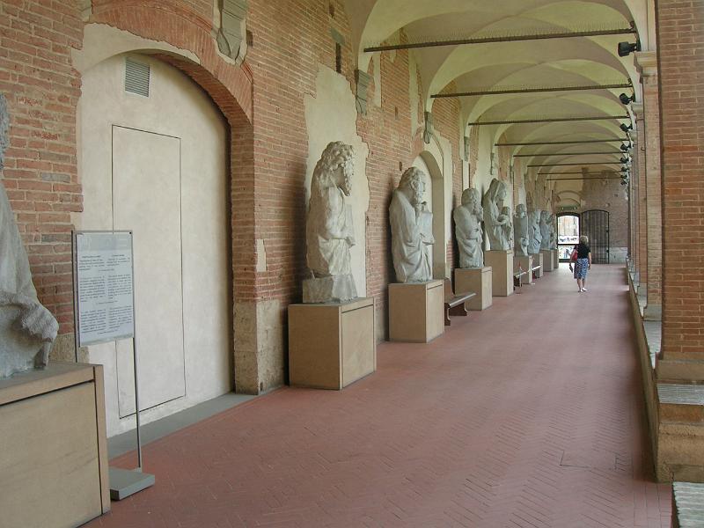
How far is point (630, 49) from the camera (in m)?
9.477
